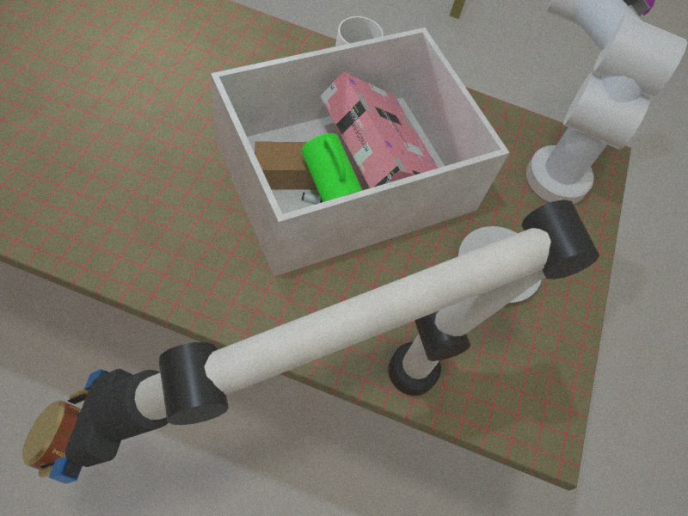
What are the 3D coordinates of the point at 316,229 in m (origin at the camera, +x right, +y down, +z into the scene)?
(-0.042, -0.044, 0.964)

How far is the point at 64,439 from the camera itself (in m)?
0.77

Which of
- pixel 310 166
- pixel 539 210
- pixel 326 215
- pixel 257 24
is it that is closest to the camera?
pixel 539 210

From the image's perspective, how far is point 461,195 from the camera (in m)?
1.08

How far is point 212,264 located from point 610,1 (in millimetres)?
785

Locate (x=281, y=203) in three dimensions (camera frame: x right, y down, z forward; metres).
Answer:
(-0.110, -0.097, 1.112)

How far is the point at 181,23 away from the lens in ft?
4.26

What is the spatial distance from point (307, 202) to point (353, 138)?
0.14 meters

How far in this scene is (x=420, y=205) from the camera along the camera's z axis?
3.433 ft

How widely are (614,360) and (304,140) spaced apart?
121.5 cm

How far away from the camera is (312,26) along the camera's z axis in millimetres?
2369

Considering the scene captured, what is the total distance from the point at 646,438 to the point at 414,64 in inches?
49.14

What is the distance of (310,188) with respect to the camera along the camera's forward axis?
1132mm

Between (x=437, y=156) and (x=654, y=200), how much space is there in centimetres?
131.4

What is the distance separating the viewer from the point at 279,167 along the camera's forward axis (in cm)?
107.7

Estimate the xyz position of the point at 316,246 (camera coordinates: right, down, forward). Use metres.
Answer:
(-0.044, -0.019, 1.014)

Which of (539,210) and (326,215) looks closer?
(539,210)

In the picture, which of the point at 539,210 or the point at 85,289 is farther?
the point at 85,289

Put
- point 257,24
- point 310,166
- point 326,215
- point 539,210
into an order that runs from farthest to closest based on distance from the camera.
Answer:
point 257,24 → point 310,166 → point 326,215 → point 539,210

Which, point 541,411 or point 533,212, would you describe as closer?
point 533,212

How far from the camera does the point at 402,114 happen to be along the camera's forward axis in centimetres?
117.5

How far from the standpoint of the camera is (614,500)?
65.02 inches

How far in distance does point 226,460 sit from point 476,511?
644 mm
